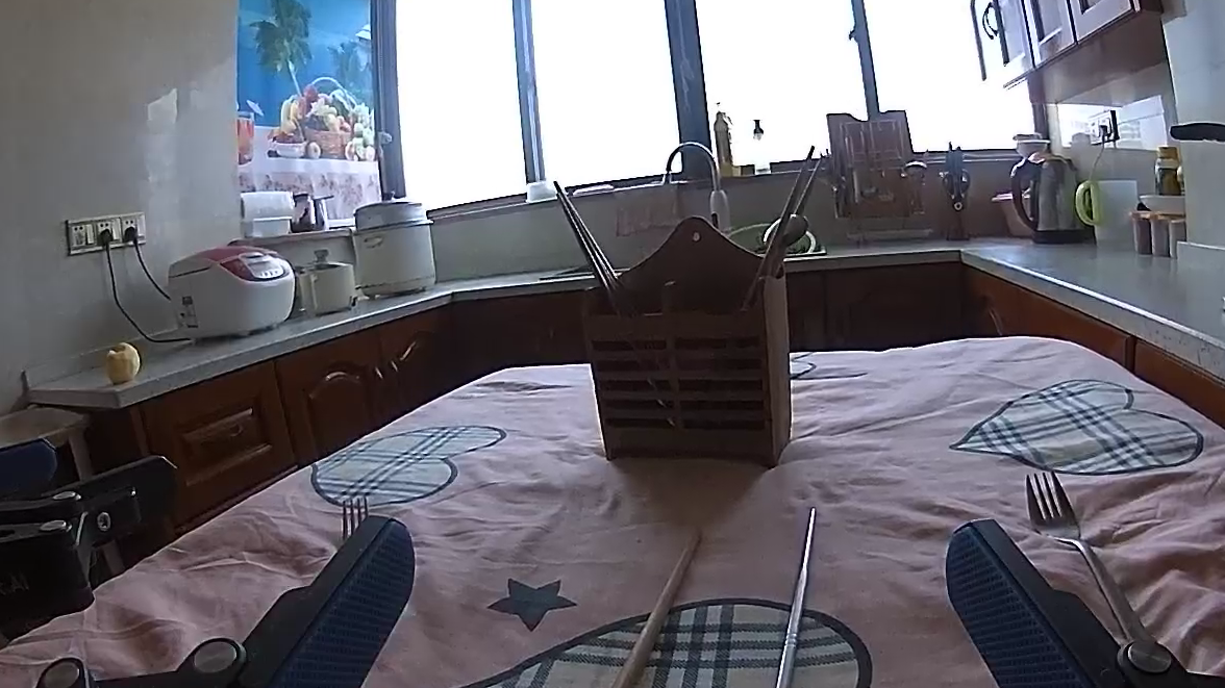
### Cutting the print down the middle and keeping only the left piece, would you still have most of the rice cooker at (231,289)?
yes

### If you read the photo like a line of English text, does the rice cooker at (231,289) come before or after the middle?
before

### If the two vertical halves of the frame changed places, would the part of the pink cloth at (1192,553) be found to the left of the centre line?
yes

